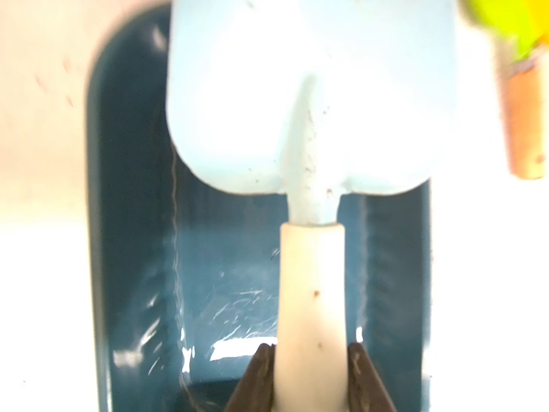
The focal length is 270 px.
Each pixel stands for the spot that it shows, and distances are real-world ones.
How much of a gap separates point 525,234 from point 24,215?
37.9 centimetres

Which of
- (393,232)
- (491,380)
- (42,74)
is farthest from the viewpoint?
(491,380)

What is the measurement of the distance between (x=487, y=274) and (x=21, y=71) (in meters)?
0.364

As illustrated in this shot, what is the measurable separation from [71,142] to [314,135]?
7.01 inches

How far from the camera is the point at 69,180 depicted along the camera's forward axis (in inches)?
7.43

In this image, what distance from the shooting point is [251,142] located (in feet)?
0.282

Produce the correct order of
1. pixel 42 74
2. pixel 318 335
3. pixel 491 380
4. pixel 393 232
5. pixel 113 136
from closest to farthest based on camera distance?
1. pixel 318 335
2. pixel 113 136
3. pixel 393 232
4. pixel 42 74
5. pixel 491 380

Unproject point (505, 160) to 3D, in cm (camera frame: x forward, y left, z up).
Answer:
(20.5, -20.1, 3.7)

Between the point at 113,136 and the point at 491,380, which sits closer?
the point at 113,136

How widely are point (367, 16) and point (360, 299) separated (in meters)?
0.175

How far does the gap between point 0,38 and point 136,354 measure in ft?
0.637

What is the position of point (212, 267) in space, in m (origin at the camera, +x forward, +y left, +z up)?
(0.190, 0.041, -0.040)

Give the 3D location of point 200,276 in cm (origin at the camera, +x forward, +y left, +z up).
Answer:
(19.0, 4.9, -4.5)

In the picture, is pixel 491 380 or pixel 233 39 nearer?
pixel 233 39

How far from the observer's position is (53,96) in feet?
0.612

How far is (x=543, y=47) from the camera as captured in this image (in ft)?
0.633

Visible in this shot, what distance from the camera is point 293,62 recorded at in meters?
0.082

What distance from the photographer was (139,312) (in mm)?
156

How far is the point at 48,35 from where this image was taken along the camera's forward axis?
0.185 m

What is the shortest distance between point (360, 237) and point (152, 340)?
0.148 meters

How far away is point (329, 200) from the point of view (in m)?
0.079

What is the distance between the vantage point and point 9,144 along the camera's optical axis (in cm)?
18.6

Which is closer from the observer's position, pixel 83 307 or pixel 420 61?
pixel 420 61
